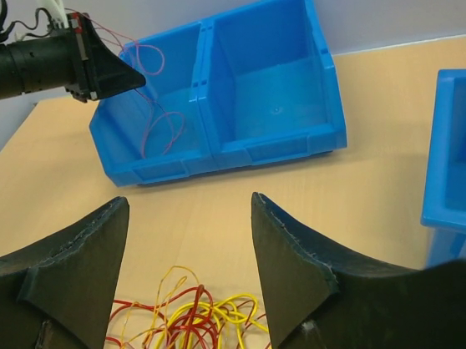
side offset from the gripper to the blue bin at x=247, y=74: Right 3 inches.
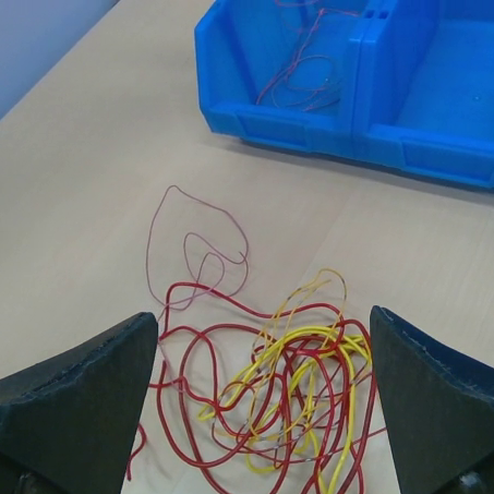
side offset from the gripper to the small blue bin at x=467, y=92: Right 7 inches.
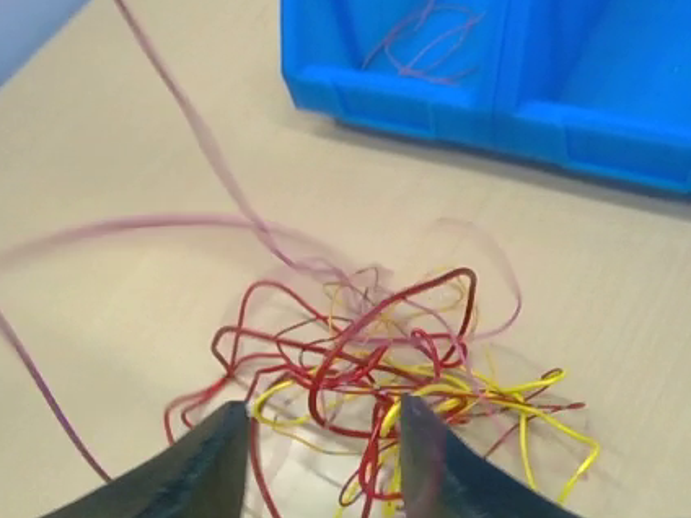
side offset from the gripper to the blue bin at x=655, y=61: Right 8 inches.
